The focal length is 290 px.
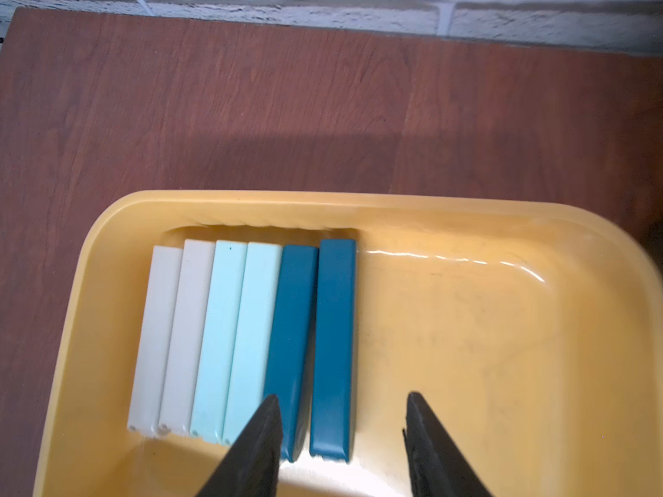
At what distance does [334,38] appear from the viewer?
0.279 m

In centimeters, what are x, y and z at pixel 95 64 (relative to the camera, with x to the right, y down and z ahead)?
(-26.2, -19.2, 34.2)

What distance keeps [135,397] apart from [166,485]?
8.1 centimetres

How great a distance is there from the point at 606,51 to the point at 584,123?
64 mm

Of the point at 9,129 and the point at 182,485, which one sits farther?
the point at 9,129

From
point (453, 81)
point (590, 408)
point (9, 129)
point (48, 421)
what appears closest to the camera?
point (590, 408)

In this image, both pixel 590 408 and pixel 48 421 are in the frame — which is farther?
pixel 48 421

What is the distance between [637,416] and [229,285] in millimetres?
251

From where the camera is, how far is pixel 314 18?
28.1 cm

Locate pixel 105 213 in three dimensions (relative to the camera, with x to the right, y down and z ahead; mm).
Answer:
(-163, -24, 222)

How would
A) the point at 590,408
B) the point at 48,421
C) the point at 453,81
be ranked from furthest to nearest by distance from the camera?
the point at 453,81
the point at 48,421
the point at 590,408

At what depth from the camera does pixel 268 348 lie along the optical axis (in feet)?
0.707

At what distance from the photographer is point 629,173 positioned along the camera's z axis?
0.204 m

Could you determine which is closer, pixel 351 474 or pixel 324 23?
pixel 351 474

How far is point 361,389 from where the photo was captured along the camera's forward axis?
0.227 m

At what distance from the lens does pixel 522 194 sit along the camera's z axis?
0.219m

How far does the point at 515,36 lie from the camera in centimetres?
23.7

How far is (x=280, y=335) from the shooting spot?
0.698 ft

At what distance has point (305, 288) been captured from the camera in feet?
0.696

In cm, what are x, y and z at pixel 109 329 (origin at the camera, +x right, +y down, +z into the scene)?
(-17.0, 5.8, 23.7)

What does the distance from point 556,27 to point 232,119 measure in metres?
0.289

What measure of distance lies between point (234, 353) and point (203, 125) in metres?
0.208

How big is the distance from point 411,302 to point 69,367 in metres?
0.245
